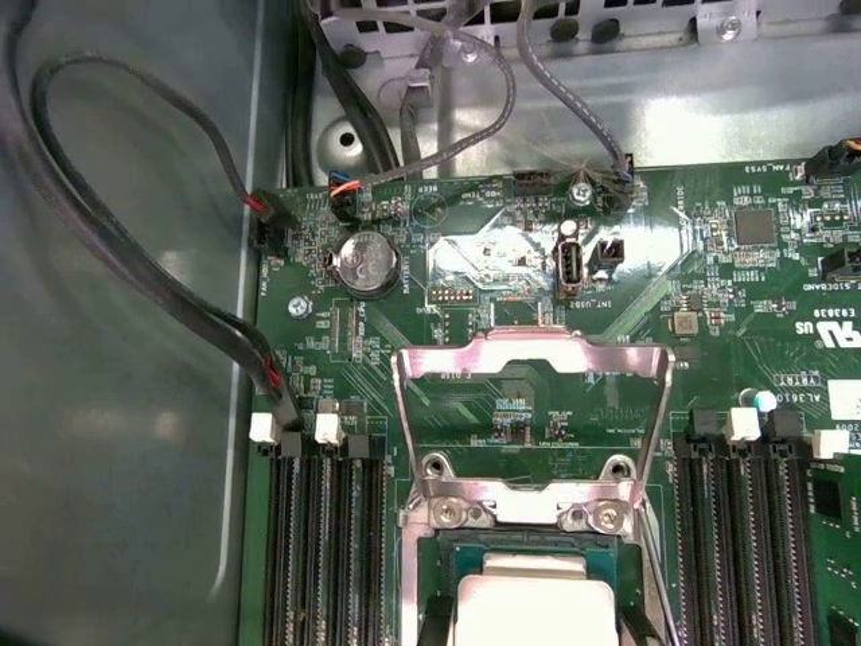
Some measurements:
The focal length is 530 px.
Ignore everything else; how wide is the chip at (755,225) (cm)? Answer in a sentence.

The real width of the chip at (755,225) is roughly 1.1 centimeters.

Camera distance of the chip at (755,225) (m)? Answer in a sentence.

The camera is separated from the chip at (755,225) by 0.164 meters.

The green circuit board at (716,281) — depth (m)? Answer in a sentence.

The green circuit board at (716,281) sits 0.163 meters from the camera.

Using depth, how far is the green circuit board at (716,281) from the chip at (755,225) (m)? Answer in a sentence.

The green circuit board at (716,281) and the chip at (755,225) sit about 0.022 meters from each other.

